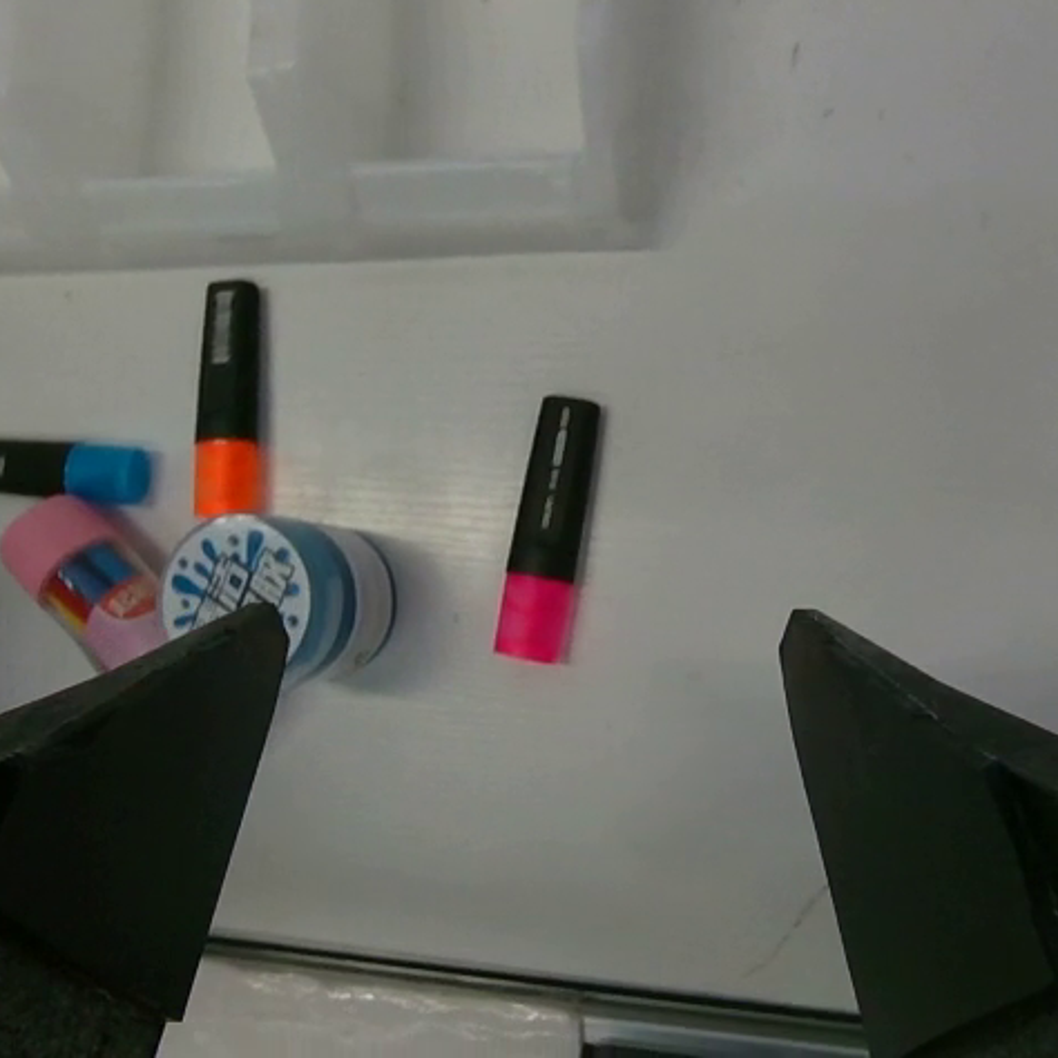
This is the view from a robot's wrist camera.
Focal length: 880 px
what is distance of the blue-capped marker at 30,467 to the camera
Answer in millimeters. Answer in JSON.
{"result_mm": 390}
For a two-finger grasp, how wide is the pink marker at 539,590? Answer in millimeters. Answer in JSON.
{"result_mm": 27}
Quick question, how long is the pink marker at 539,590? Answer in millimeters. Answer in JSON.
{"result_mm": 102}
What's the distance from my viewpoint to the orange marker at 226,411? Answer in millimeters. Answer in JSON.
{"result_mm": 372}
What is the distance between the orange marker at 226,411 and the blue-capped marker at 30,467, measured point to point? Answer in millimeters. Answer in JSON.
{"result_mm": 100}
